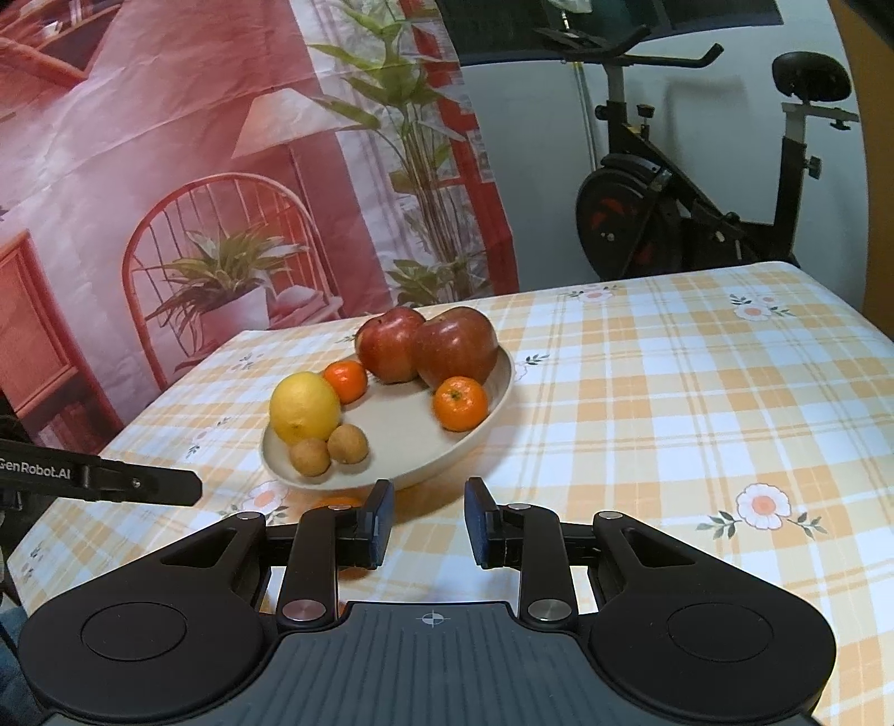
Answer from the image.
- If the yellow lemon and the similar fruit located at [461, 399] are sorted by x with reverse=True, which ends up last, the yellow lemon or the similar fruit located at [461, 399]?
- the yellow lemon
- A vertical line sweeps across the photo from right to left. Which does it reach last, the yellow lemon or the similar fruit located at [461, 399]?
- the yellow lemon
